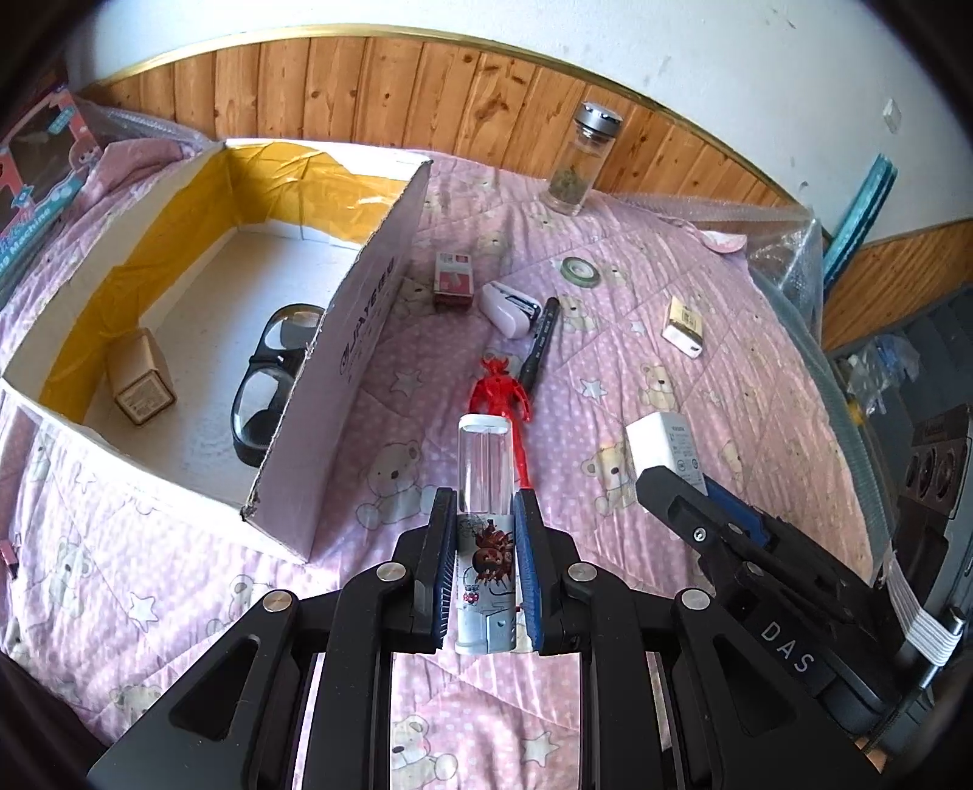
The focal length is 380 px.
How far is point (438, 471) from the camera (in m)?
0.258
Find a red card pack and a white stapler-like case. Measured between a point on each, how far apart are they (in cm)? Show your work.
Red card pack: pixel (453, 283), depth ≈ 34.4 cm
White stapler-like case: pixel (510, 307), depth ≈ 33.5 cm
Difference across the image ≈ 5.9 cm
Depth difference = 34.4 − 33.5 = 0.9 cm
Straight-line distance = √(difference across the image² + depth difference²) = √(5.9² + 0.9²) = 6.0 cm
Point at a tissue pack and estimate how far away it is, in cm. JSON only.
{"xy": [684, 328], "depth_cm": 40.2}
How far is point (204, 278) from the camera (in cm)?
29.0
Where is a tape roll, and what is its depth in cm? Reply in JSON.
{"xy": [580, 271], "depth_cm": 44.1}
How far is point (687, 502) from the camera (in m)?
0.127
